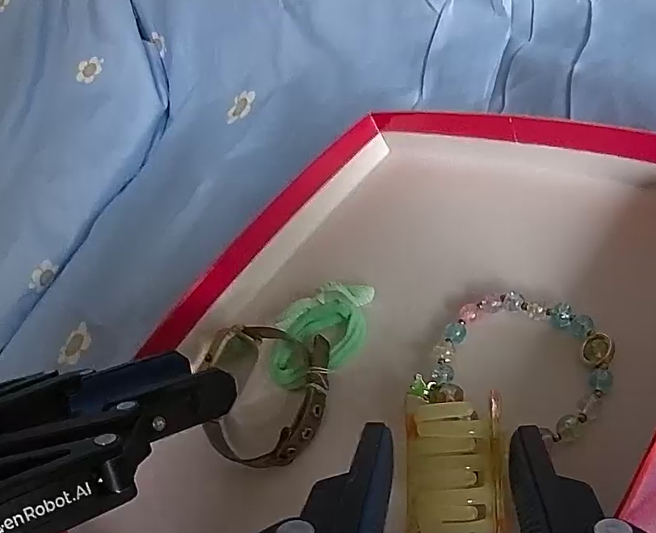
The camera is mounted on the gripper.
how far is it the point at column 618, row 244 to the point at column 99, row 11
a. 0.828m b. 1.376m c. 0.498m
a. 0.828m
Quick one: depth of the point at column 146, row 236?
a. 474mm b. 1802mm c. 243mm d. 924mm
a. 474mm
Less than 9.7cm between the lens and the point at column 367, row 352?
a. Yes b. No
b. No
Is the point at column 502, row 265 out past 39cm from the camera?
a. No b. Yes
a. No
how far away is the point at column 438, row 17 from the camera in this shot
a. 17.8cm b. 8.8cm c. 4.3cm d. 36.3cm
d. 36.3cm
